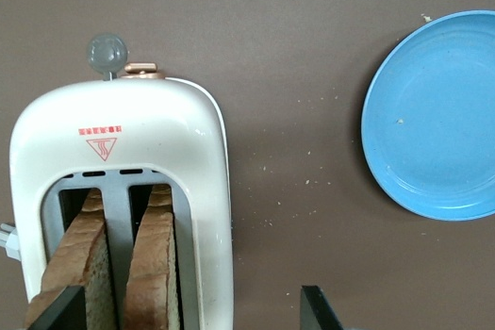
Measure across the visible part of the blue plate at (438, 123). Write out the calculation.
Physical span ≈ 19.2 cm
Edge pixels: (438, 19), (438, 219)
Span in the image = 219 - 19 = 200 px
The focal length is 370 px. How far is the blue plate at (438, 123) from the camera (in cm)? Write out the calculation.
Depth = focal length · physical span / span in the image = 370 · 19.2 / 200 = 35.5 cm
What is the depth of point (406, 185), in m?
0.369
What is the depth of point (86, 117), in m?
0.202
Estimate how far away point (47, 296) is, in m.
0.161
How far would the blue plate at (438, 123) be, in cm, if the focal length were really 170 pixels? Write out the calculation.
Depth = focal length · physical span / span in the image = 170 · 19.2 / 200 = 16.3 cm
